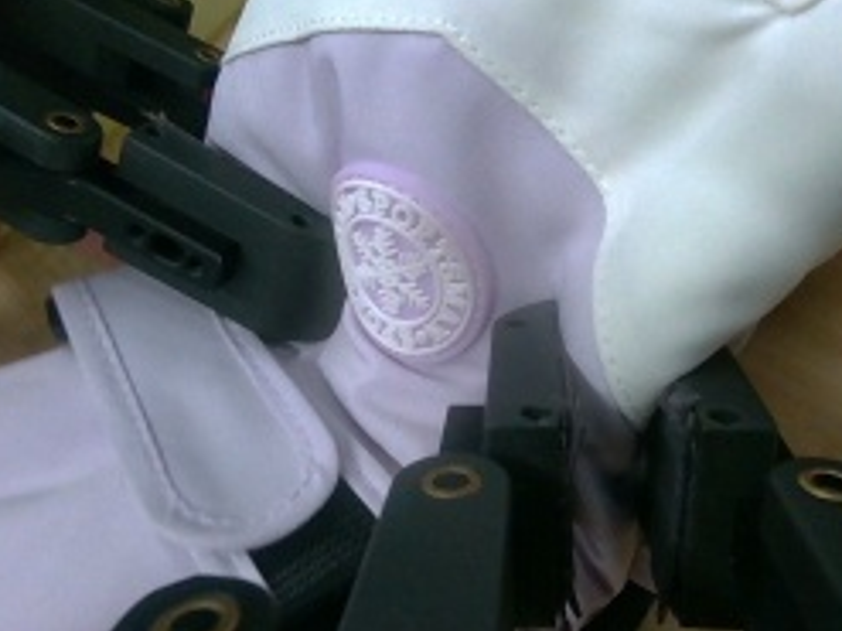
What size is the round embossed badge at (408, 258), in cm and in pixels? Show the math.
Real span ≈ 2.5 cm
Endpoints: (393, 180), (429, 357)
Span in the image = √((429 − 393)² + (357 − 180)²) = 181 px
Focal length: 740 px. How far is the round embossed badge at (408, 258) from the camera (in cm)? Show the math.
Depth = focal length × real span ÷ span in the image = 740 × 2.5 ÷ 181 = 10.2 cm
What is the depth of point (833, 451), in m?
0.13
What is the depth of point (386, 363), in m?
0.11
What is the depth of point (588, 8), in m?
0.08
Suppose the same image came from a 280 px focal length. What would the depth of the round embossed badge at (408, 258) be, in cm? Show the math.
Depth = focal length × real span ÷ span in the image = 280 × 2.5 ÷ 181 = 3.9 cm
